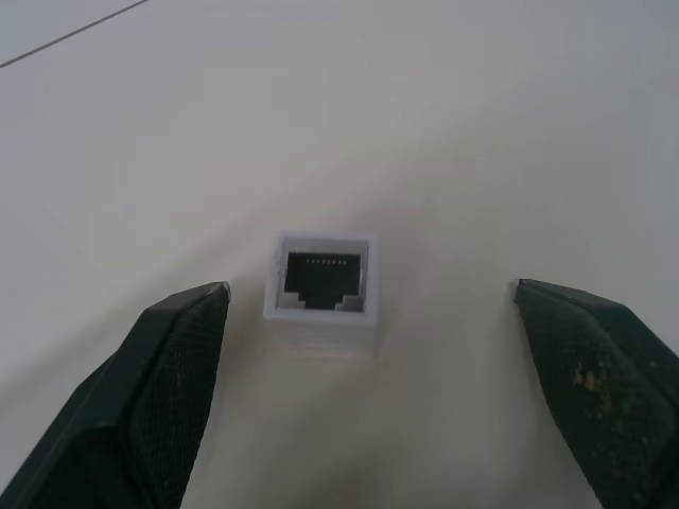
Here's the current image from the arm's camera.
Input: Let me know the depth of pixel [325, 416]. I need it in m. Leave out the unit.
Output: 0.092
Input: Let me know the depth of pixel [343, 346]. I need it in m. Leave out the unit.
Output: 0.093
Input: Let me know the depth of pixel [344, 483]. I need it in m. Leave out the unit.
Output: 0.086
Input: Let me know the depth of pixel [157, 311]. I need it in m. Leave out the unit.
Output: 0.075
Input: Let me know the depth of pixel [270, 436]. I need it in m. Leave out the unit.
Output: 0.090
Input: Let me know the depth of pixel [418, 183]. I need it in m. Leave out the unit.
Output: 0.117
